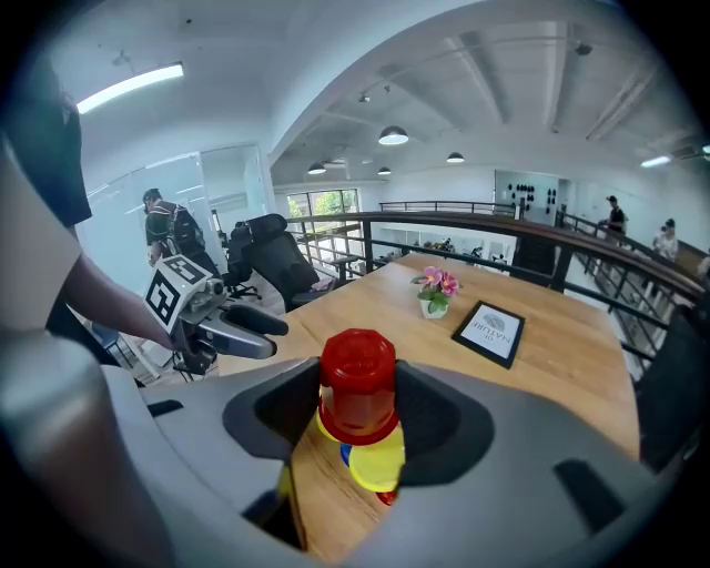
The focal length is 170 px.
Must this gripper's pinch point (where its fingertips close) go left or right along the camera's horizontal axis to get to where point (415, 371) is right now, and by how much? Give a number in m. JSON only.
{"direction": "right", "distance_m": 0.041}

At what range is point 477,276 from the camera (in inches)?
24.45

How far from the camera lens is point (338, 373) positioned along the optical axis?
0.325 ft

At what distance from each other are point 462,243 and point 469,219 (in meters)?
4.908

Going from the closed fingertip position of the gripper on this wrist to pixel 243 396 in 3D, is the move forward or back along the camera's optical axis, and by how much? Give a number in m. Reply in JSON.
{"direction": "back", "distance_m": 0.051}

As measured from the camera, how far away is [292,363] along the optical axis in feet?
0.313

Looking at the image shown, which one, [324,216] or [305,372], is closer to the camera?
[305,372]

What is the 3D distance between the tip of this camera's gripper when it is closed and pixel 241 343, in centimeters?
14.5

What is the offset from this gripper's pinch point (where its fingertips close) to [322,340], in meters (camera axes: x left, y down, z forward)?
(0.090, 0.105, 0.317)

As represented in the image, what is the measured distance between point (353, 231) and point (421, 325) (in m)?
6.134

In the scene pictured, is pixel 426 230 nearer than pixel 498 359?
No

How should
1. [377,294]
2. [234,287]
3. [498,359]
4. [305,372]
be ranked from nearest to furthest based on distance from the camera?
1. [305,372]
2. [498,359]
3. [377,294]
4. [234,287]

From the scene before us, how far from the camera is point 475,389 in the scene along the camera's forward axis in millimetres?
61

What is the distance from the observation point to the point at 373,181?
585.1cm

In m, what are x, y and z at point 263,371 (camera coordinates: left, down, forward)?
(0.053, 0.050, 0.079)

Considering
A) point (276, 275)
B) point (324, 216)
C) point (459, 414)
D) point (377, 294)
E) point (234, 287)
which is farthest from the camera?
point (234, 287)

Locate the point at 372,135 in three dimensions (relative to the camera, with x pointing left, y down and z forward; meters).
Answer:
(-0.392, -4.241, 4.022)

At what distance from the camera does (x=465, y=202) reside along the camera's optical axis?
455.3cm

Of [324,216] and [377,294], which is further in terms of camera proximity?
[324,216]

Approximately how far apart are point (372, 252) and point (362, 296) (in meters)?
0.904

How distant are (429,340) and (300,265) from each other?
114.8cm

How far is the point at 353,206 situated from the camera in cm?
639.6

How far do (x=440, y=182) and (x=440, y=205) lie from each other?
79.9 centimetres

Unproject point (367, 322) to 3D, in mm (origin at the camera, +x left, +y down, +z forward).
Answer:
(-25, 120, 468)

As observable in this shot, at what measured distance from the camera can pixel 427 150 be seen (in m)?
4.432

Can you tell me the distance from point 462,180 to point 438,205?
1.172 metres

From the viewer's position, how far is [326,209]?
596.0 centimetres
